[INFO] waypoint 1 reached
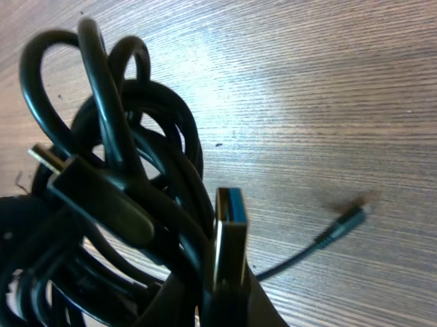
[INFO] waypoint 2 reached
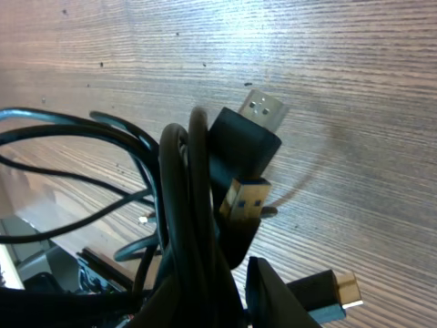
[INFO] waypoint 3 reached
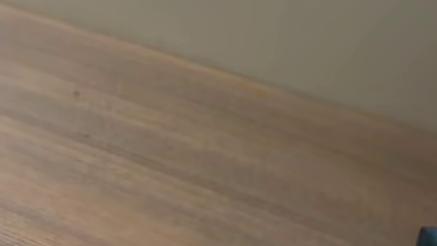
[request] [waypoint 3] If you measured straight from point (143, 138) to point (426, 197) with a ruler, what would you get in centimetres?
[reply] 26.1cm
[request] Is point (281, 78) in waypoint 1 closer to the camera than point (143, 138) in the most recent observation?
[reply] Yes
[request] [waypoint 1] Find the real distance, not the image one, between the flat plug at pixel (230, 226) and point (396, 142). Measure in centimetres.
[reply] 17.0cm
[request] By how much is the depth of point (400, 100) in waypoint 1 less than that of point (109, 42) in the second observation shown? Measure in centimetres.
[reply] 13.5cm
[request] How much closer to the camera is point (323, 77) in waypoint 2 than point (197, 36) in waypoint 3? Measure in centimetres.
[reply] 44.2cm
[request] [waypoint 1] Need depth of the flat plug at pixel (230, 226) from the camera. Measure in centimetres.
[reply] 6.3cm
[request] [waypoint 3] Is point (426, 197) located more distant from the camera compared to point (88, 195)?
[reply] Yes
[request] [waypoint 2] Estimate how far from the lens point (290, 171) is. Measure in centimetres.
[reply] 23.9cm
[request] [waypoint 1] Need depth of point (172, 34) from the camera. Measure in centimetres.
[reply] 27.4cm
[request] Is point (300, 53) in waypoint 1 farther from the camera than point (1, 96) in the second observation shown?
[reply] No
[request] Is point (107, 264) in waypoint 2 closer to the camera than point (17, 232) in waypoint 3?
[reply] No
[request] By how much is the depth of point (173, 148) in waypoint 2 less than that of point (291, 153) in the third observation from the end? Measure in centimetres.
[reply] 14.1cm
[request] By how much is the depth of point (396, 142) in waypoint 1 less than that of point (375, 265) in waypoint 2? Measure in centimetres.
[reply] 3.3cm
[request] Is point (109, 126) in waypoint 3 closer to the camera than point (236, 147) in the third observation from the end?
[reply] No
